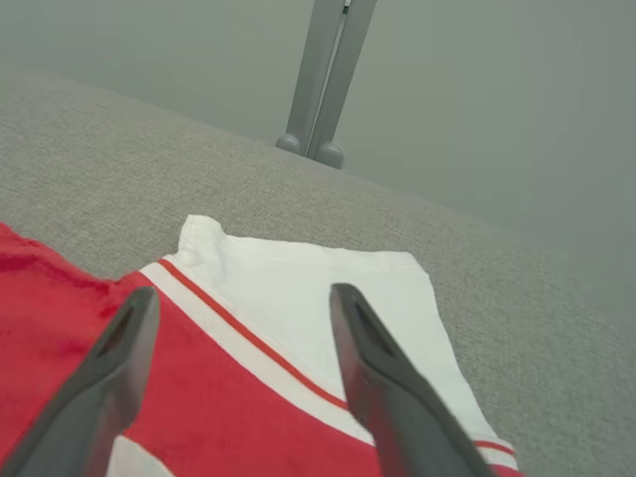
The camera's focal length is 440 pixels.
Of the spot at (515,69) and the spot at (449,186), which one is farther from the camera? spot at (449,186)
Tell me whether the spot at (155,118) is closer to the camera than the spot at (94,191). no
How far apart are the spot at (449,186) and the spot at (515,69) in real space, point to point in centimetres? 16.8
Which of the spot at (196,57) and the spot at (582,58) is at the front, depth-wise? spot at (582,58)
